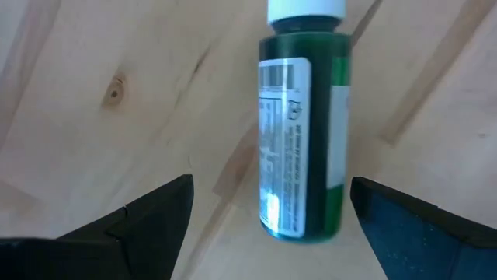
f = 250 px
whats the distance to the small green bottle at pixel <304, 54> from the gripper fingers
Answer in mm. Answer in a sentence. I estimate 56 mm.
